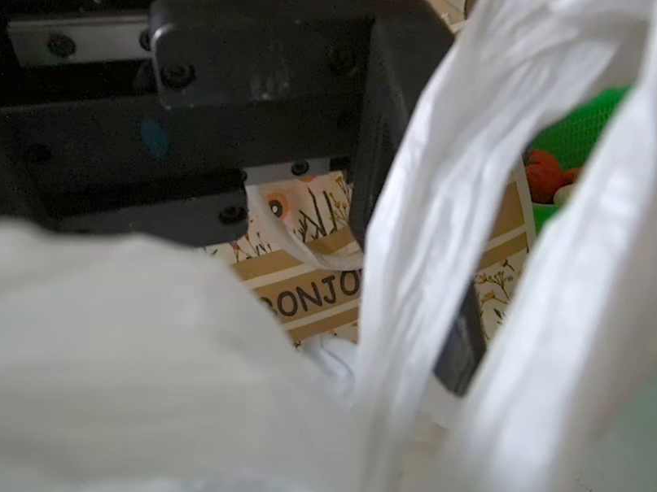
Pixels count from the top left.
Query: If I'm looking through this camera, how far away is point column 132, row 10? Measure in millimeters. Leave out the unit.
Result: 128
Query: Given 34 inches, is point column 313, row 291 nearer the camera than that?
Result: yes
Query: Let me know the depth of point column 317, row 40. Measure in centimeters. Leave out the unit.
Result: 12.8
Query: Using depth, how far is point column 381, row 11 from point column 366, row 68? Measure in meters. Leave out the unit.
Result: 0.013
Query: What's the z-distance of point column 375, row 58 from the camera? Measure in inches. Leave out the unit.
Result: 5.0
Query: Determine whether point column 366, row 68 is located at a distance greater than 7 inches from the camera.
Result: no
